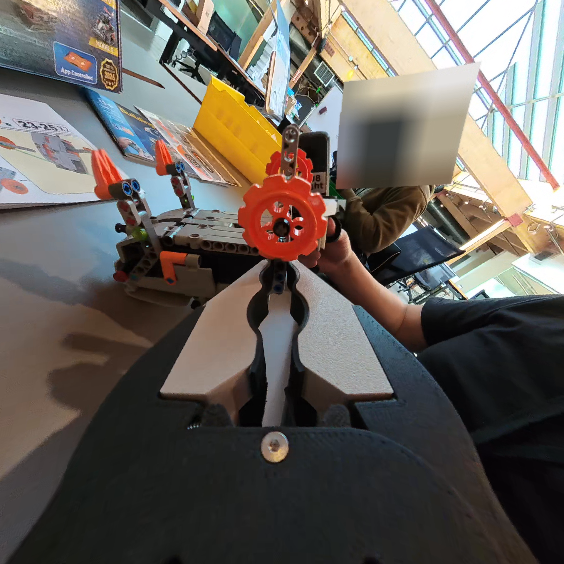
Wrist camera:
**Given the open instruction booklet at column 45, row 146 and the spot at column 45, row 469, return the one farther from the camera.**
The open instruction booklet at column 45, row 146

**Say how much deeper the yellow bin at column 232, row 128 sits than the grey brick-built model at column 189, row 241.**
35.2 cm

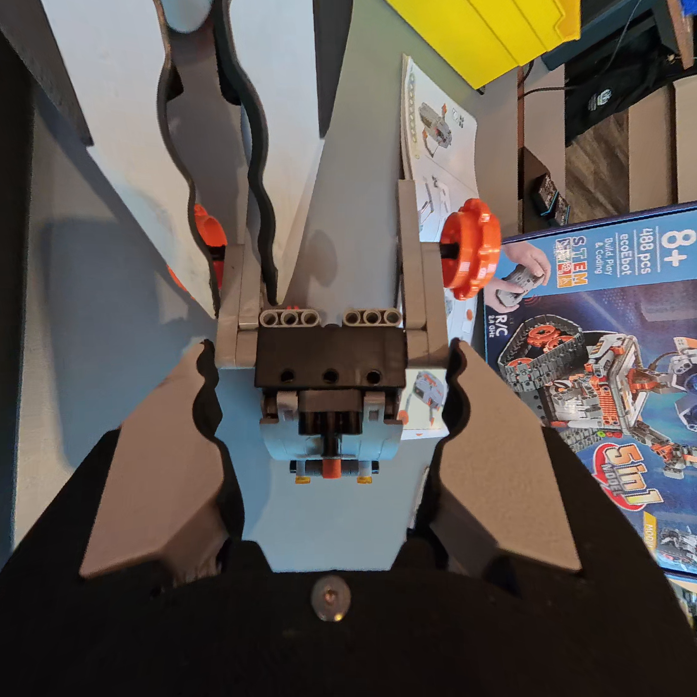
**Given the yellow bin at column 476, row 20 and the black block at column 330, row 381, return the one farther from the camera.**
The yellow bin

